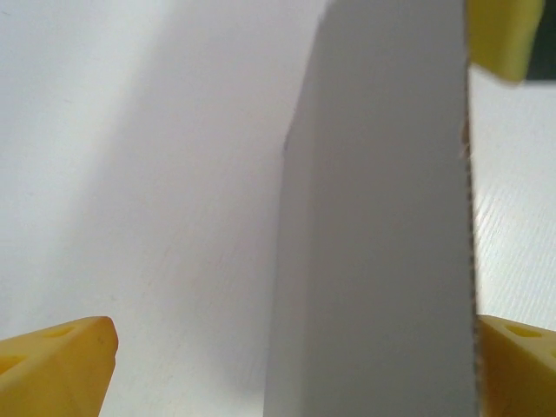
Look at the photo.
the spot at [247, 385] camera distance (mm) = 185
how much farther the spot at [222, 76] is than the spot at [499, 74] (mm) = 130
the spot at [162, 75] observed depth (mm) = 191
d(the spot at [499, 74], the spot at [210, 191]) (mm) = 149
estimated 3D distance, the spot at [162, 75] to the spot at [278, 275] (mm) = 130
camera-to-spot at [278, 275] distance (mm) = 190
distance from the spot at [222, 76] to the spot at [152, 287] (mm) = 124
